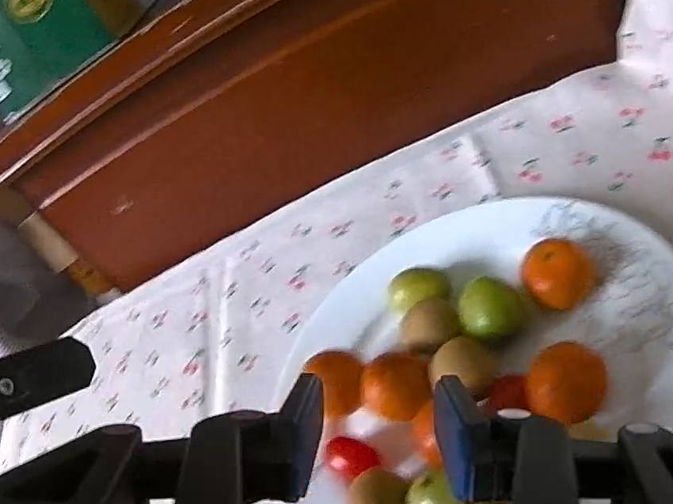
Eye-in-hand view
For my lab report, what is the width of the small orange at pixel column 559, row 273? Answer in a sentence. From the image, the width of the small orange at pixel column 559, row 273 is estimated at 1.2 inches.
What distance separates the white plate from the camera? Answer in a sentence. The distance between the lens and the white plate is 8.9 inches.
